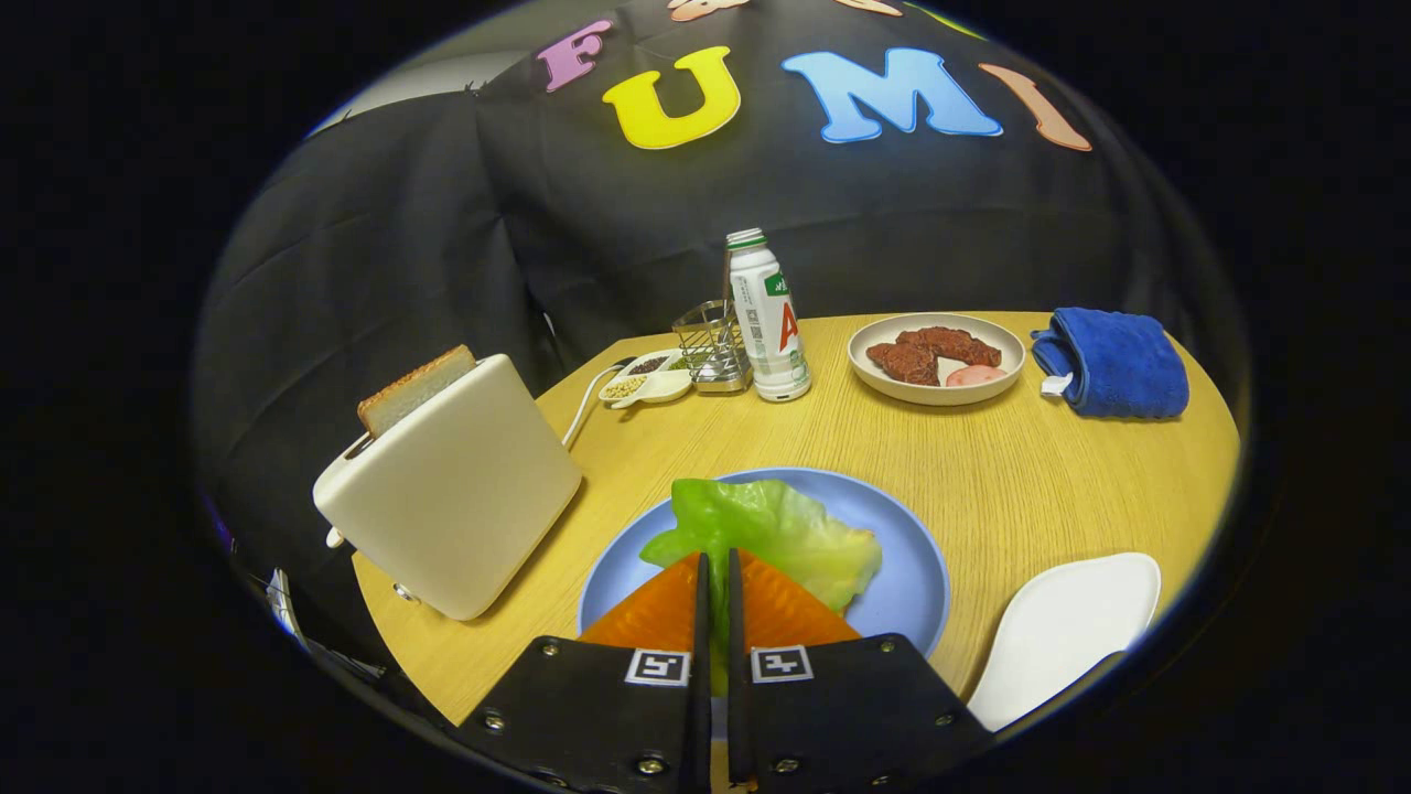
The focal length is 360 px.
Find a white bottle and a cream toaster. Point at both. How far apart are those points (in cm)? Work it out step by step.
White bottle: at (768, 320), depth ≈ 34.0 cm
Cream toaster: at (463, 496), depth ≈ 20.5 cm
Offset in the image plane ≈ 29.6 cm
Depth offset = 34.0 - 20.5 = 13.5 cm
Straight-line distance = √(offset in the image plane² + depth offset²) = √(29.6² + 13.5²) = 32.5 cm
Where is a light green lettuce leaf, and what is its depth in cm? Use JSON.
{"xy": [772, 529], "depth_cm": 15.5}
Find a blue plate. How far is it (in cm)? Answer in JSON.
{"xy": [909, 562], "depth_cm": 15.9}
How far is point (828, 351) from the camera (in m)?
0.472
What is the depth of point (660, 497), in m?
0.300
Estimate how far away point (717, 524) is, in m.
0.152
